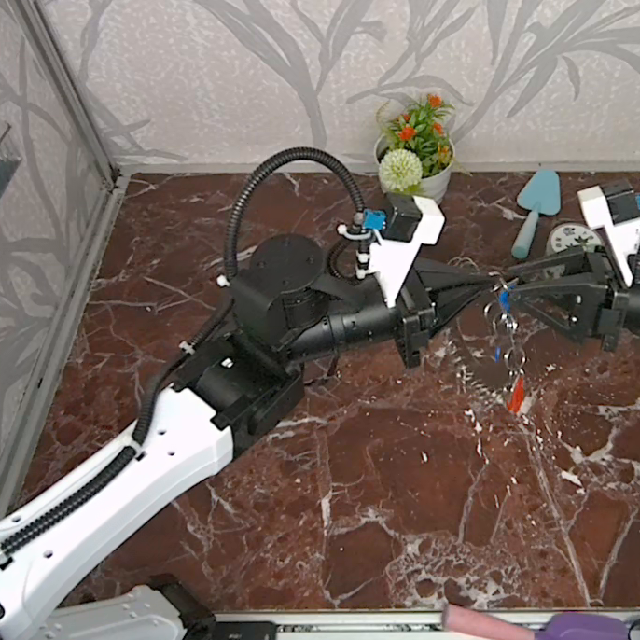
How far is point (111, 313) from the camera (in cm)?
105.2
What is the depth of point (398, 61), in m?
1.125
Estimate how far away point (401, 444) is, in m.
0.911
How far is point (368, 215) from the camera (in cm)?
54.5
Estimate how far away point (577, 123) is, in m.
1.225
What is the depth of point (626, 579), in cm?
81.1
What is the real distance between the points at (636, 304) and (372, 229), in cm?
26.0
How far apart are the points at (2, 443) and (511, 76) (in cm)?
94.6
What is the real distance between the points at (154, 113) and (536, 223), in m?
0.686
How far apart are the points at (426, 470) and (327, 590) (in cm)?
18.5
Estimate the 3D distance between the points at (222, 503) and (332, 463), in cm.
14.4
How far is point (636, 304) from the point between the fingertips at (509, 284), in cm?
11.8
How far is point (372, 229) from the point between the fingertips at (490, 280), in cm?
13.7
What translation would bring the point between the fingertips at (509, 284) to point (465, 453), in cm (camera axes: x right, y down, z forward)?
-2.3, 24.4, 24.1
